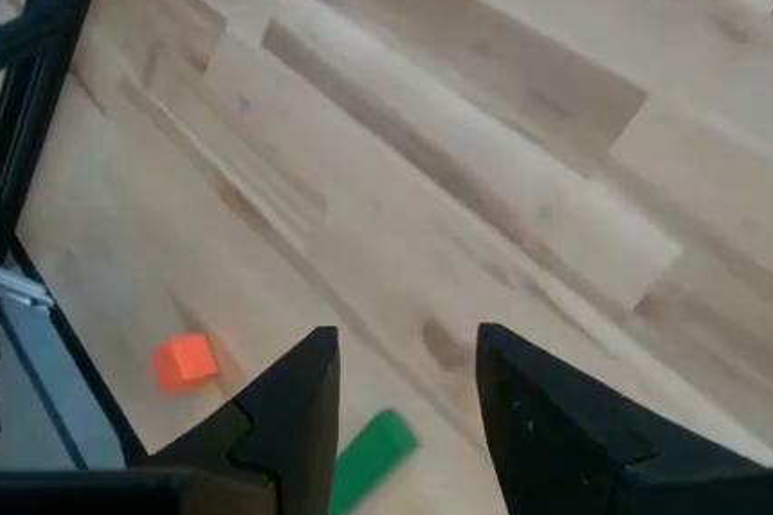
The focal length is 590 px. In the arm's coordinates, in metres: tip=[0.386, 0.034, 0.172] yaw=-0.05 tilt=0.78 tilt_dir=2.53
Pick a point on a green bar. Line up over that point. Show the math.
Green bar: at (370, 460)
Spot straight below the gripper: (654, 302)
Error right in the image: about -0.141 m
Error up in the image: about -0.094 m
Image right, in the arm's axes = (cos(yaw), sin(yaw)) = (cos(-0.05), sin(-0.05)) = (0.999, -0.050)
Image up, in the arm's axes = (-sin(yaw), cos(yaw)) = (0.050, 0.999)
Move = error right * image right + error up * image up = -0.141 * (0.999, -0.050) + (-0.094) * (0.050, 0.999) = (-0.146, -0.087) m
Target = tip + move = (0.386, 0.034) + (-0.146, -0.087) = (0.240, -0.053) m
Length of the move = sqrt((-0.146)^2 + (-0.087)^2) = 0.170 m
Lined up to begin with (within 0.02 m)? 0.170 >= 0.02, so no
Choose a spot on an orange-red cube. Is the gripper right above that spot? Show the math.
Orange-red cube: at (186, 366)
Spot straight below the gripper: (654, 302)
Error right in the image: about -0.284 m
Error up in the image: about -0.056 m
Image right, in the arm's axes = (cos(yaw), sin(yaw)) = (cos(-0.05), sin(-0.05)) = (0.999, -0.050)
Image up, in the arm's axes = (-sin(yaw), cos(yaw)) = (0.050, 0.999)
Move = error right * image right + error up * image up = -0.284 * (0.999, -0.050) + (-0.056) * (0.050, 0.999) = (-0.287, -0.042) m
Target = tip + move = (0.386, 0.034) + (-0.287, -0.042) = (0.099, -0.008) m
Length of the move = sqrt((-0.287)^2 + (-0.042)^2) = 0.290 m
Lined up (within 0.02 m)? 0.290 >= 0.02, so no
